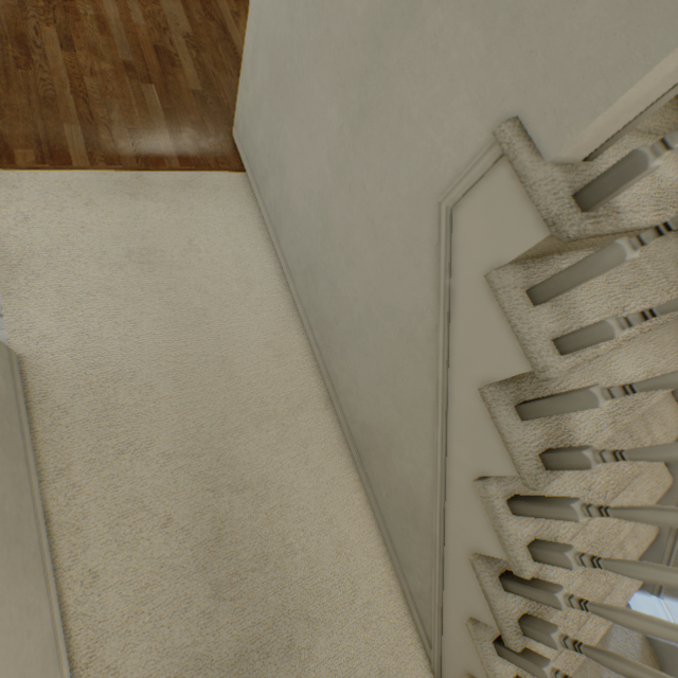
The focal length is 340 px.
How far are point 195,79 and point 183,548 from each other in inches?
111

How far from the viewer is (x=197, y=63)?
2.39 metres

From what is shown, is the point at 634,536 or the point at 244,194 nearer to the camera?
the point at 634,536

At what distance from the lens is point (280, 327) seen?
1906 millimetres

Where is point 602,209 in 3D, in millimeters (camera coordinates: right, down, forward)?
(564, -278, 727)

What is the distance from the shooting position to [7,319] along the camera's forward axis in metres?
1.44

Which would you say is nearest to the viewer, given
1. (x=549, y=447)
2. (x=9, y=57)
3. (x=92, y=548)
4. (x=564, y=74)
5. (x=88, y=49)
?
(x=564, y=74)

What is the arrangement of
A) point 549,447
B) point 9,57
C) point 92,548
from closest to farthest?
point 549,447, point 92,548, point 9,57

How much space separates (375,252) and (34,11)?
267 cm

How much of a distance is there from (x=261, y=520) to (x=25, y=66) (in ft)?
8.98

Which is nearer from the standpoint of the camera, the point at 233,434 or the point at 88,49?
the point at 233,434

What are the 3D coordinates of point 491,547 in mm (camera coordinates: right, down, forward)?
(486, 665, 1083)

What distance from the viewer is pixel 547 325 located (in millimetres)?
802

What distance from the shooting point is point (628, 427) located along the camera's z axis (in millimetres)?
1360

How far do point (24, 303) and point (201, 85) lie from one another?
185 centimetres

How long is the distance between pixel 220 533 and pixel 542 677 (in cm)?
122

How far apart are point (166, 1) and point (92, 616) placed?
3.72 metres

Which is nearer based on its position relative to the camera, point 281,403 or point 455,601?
point 455,601

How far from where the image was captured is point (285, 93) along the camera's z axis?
1554mm

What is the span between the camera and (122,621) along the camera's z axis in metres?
1.24

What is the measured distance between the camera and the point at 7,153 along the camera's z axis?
1.68 m

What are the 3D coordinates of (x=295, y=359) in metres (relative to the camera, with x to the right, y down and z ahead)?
(-0.24, 0.11, 1.87)

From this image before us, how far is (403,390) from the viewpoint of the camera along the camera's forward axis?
129 cm
